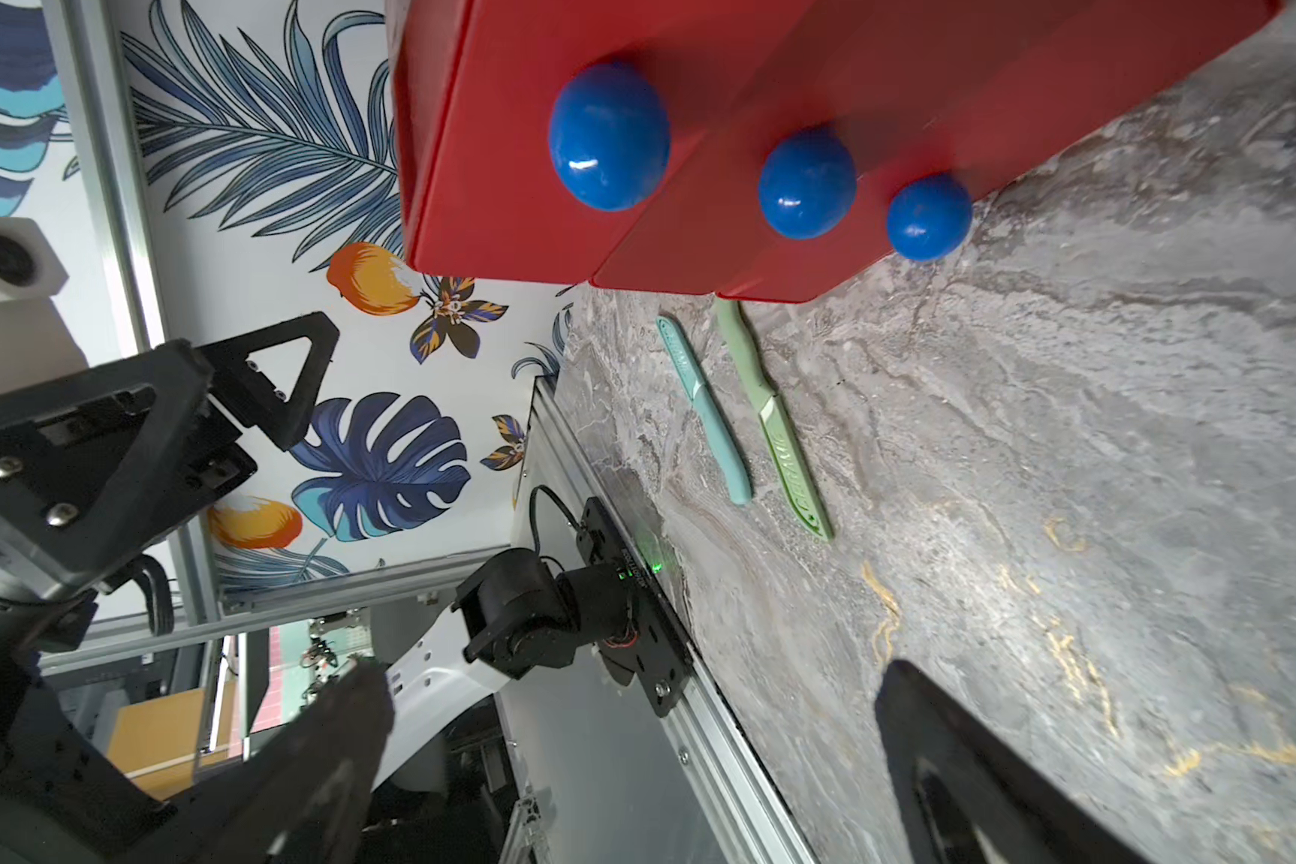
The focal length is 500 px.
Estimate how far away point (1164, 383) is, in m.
0.177
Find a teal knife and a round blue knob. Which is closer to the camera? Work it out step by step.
Teal knife: pixel (695, 388), depth ≈ 38.9 cm
Round blue knob: pixel (610, 119), depth ≈ 11.7 cm
Comparison: 11.7 < 38.9
Closer to the camera: round blue knob
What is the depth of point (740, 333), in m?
0.346
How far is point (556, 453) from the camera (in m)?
0.630
